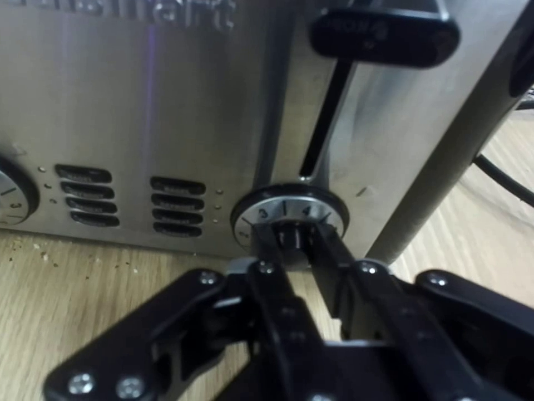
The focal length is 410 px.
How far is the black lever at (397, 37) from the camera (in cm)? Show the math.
Real span ≈ 3.2 cm
Opposite edges: (308, 33), (459, 41)
Apparent span = √((459 - 308)² + (41 - 33)²) = 151 px
Depth = focal length × real span / apparent span = 410 × 3.2 / 151 = 8.7 cm
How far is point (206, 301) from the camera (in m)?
0.111
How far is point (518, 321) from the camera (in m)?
0.102
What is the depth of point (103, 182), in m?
0.171
